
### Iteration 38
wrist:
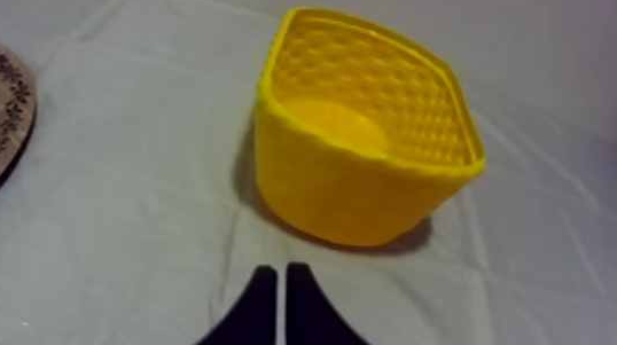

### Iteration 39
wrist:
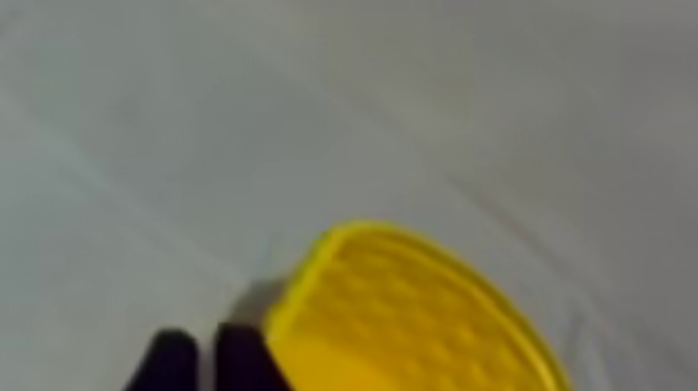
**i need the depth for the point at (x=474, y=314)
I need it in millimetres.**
About 486 millimetres

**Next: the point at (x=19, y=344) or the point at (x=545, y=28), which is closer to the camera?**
The point at (x=19, y=344)

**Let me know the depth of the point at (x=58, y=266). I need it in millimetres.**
About 455 millimetres

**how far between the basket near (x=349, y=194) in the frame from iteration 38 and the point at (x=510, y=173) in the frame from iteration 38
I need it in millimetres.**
About 316 millimetres

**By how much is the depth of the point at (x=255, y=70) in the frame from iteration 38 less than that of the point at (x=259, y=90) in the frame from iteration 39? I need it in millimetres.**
106 millimetres

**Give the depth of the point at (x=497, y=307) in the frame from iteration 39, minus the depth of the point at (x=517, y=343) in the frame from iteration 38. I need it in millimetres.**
142 millimetres

